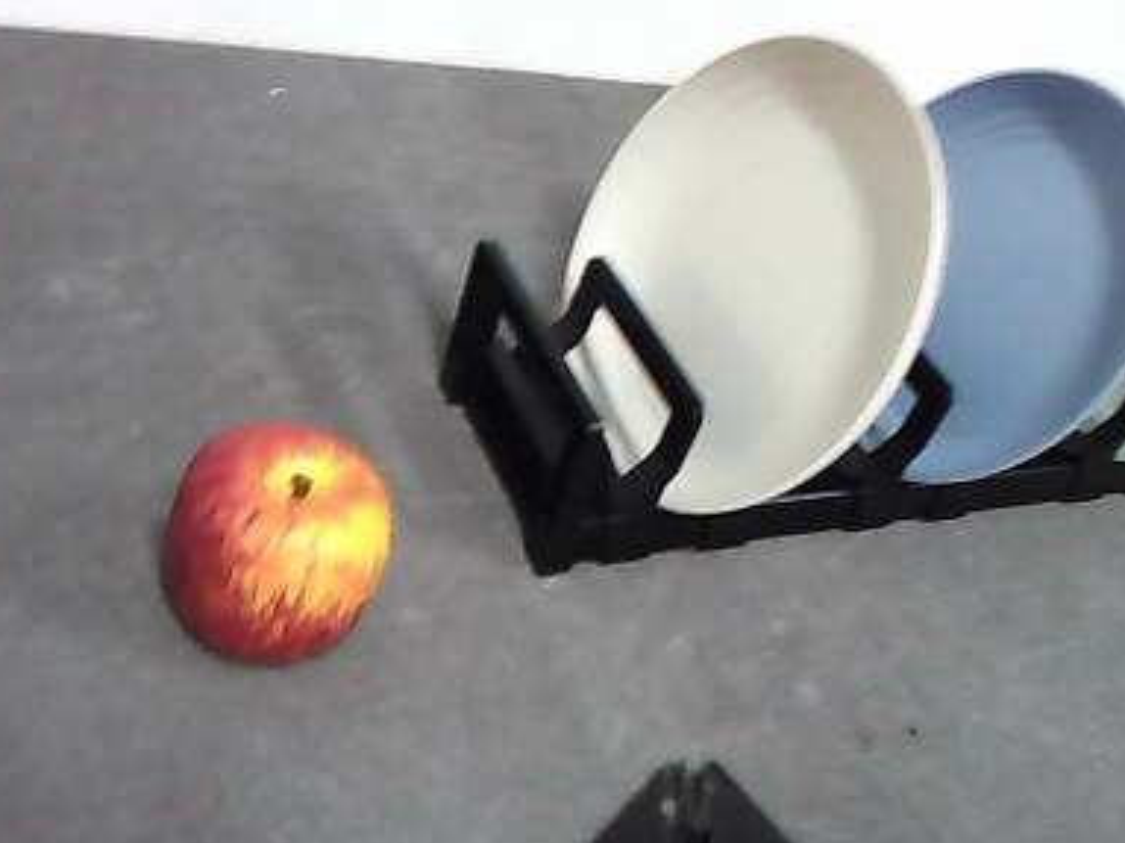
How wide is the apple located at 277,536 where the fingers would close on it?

about 6.9 centimeters

